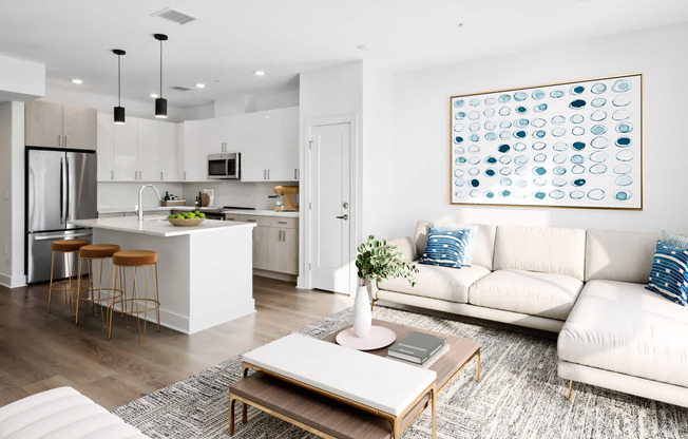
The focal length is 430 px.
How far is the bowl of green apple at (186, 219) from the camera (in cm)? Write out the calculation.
Edge pixels: (167, 220), (205, 217)
Physical size ≈ 34.5 cm
Apparent size = √((205 - 167)² + (220 - 217)²) = 38 px
Depth = focal length × physical size / apparent size = 430 × 34.5 / 38 = 390.4 cm
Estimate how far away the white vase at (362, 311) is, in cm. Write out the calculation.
Edge pixels: (362, 284), (362, 337)
Physical size ≈ 31.0 cm
Apparent size = 337 - 284 = 53 px
Depth = focal length × physical size / apparent size = 430 × 31.0 / 53 = 251.5 cm
